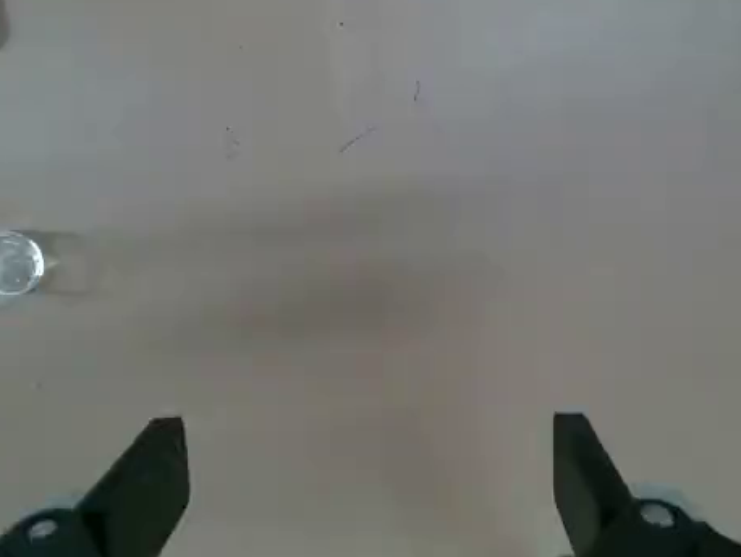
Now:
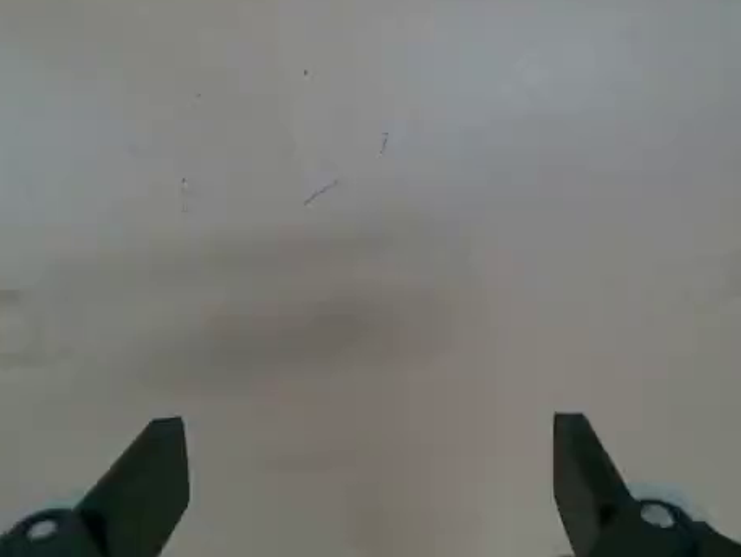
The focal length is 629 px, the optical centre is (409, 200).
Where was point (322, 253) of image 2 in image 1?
[358, 197]
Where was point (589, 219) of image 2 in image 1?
[614, 164]
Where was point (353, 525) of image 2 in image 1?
[387, 450]
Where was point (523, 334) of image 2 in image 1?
[548, 274]
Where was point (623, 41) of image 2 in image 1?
out of view
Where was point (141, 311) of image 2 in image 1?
[190, 252]
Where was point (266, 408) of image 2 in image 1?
[306, 342]
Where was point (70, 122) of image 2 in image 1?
[121, 74]
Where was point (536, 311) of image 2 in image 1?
[561, 253]
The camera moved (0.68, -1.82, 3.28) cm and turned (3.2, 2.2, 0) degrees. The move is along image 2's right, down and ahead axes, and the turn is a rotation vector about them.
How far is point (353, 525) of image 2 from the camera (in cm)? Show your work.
Match in image 1: (387, 450)
Lens distortion: small
Corrected for the turn = (387, 450) rotated by (-3.2, -2.2, 0) degrees = (362, 492)
Disparity in y = 492 - 525 = -33 px
Pixels from centre = 492 - 200 = 292 px
Depth = (focal length × move down - pixels from centre × move ahead) / disparity = (629 × (-1.82) - 292 × 3.28) / (-33) = (-1144.78 - 957.76) / (-33) = -2102.54 / (-33) = 63.7 cm
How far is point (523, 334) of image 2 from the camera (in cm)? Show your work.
Match in image 1: (548, 274)
Lens distortion: small
Corrected for the turn = (548, 274) rotated by (-3.2, -2.2, 0) degrees = (524, 309)
Disparity in y = 309 - 334 = -25 px
Pixels from centre = 309 - 200 = 109 px
Depth = (focal length × move down - pixels from centre × move ahead) / disparity = (629 × (-1.82) - 109 × 3.28) / (-25) = (-1144.78 - 357.52) / (-25) = -1502.3 / (-25) = 60.1 cm
